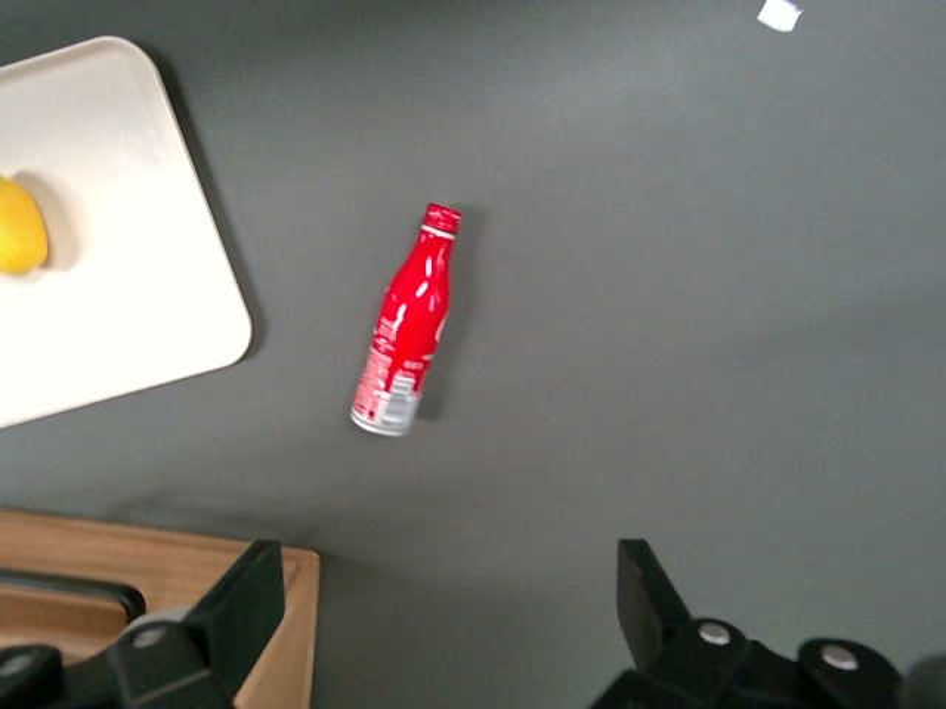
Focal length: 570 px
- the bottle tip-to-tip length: 18.5 cm.
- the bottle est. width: 4.9 cm.
